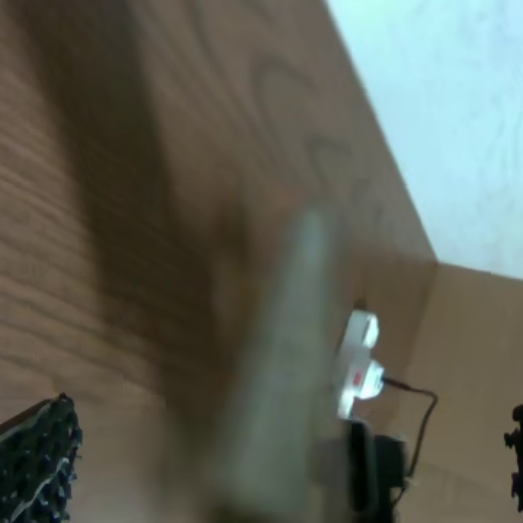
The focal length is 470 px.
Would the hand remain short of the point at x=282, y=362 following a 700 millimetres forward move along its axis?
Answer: No.
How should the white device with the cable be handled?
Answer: Gently, without pulling its cable
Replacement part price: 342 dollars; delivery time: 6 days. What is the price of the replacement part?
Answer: 342 dollars
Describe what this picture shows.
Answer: A blurry, pale elongated object is close to the camera in front of a brown wood-grain surface, with a white device and a black cable behind it and dark textured gripper tips at the edges.
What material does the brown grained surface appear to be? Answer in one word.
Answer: Wood
